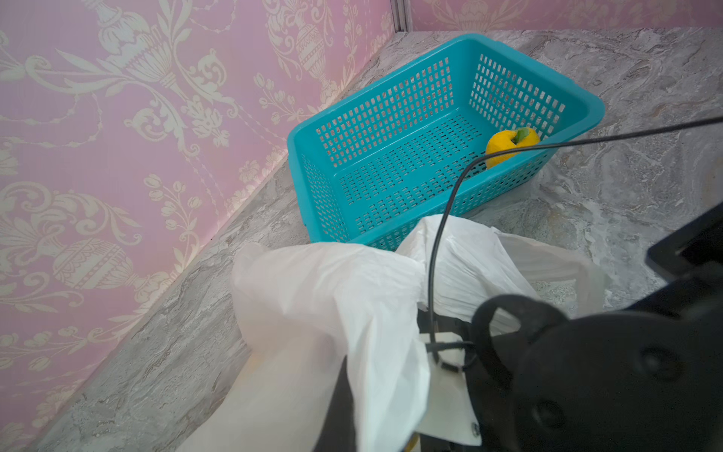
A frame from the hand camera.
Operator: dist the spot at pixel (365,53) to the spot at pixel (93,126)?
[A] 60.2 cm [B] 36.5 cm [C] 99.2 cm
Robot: A
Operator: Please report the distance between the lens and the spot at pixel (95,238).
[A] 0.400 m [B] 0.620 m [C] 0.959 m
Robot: A
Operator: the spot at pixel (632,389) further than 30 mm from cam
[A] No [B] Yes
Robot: B
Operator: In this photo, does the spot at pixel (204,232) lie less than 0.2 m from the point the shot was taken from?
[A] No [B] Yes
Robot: A
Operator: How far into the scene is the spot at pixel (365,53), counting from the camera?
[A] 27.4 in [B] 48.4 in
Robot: A
